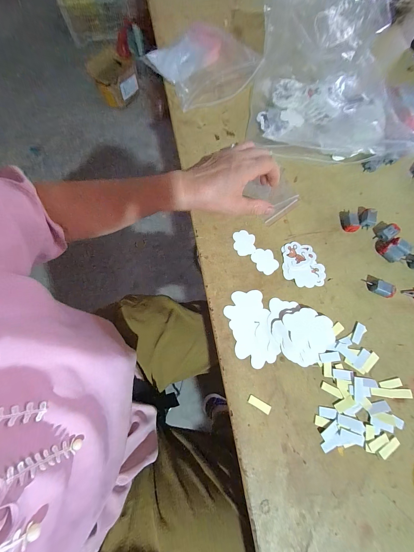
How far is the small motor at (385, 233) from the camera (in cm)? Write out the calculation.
Edges: (373, 229), (400, 230)
Actual span ~ 4.3 cm
Span in pixels = sqrt((400 - 373)**2 + (230 - 229)**2) = 27 px
Focal length ~ 220 px
Depth = focal length * actual span / span in pixels = 220 * 4.3 / 27 = 35.0 cm
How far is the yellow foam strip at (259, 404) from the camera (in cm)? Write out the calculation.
Edges: (248, 397), (270, 411)
Actual span ~ 3.2 cm
Span in pixels = sqrt((270 - 248)**2 + (411 - 397)**2) = 26 px
Depth = focal length * actual span / span in pixels = 220 * 3.2 / 26 = 27.1 cm
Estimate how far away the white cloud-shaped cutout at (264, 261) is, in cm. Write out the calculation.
Edges: (256, 248), (272, 273)
Actual span ~ 4.4 cm
Span in pixels = sqrt((272 - 256)**2 + (273 - 248)**2) = 30 px
Depth = focal length * actual span / span in pixels = 220 * 4.4 / 30 = 32.3 cm
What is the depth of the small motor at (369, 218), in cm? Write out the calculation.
Edges: (367, 208), (367, 229)
Actual span ~ 3.4 cm
Span in pixels = 229 - 208 = 21 px
Depth = focal length * actual span / span in pixels = 220 * 3.4 / 21 = 35.6 cm
